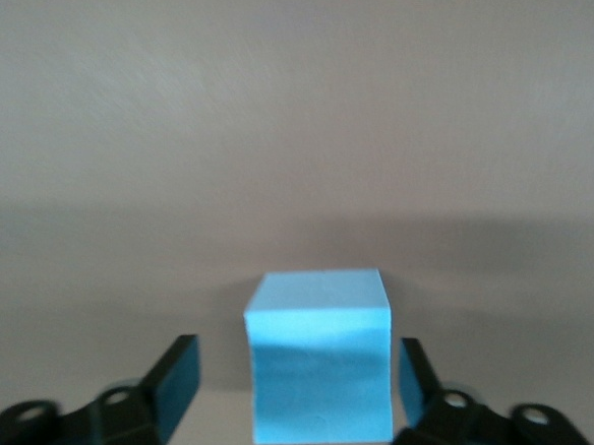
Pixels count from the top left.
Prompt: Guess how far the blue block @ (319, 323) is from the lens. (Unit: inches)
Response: About 6 inches.

